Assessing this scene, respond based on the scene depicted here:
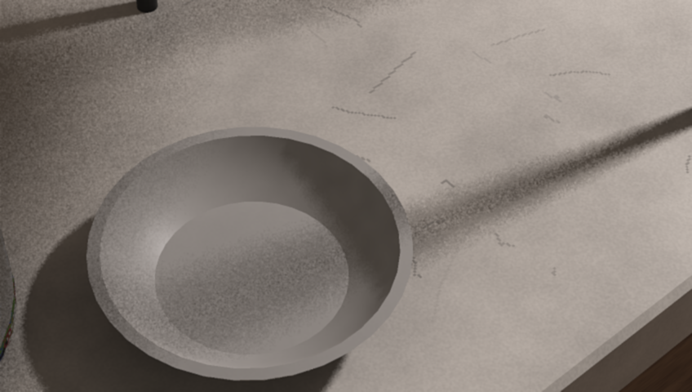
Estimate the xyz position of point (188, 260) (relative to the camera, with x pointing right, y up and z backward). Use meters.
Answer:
(-0.038, -0.015, -0.331)

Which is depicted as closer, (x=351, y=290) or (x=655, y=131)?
(x=351, y=290)

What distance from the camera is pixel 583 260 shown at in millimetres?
339

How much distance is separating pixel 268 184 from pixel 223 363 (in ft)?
0.181

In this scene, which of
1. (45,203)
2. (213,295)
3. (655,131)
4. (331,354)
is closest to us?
(331,354)

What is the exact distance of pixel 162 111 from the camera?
370mm

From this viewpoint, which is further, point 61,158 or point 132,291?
point 61,158

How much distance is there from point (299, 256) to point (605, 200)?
0.081 meters

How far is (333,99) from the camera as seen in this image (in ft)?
1.228

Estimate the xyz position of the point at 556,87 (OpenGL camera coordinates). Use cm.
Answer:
(5.8, 3.0, -37.9)

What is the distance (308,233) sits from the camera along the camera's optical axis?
0.338 meters

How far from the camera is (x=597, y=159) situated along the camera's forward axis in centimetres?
36.2

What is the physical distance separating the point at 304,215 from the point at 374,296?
0.035 meters

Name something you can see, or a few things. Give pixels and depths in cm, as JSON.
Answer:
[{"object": "bowl", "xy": [250, 253], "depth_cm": 33.3}]

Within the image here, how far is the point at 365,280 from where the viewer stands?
325mm

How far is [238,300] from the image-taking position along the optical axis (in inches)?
12.75

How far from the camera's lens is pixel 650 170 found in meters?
0.360

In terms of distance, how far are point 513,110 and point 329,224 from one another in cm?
6.7
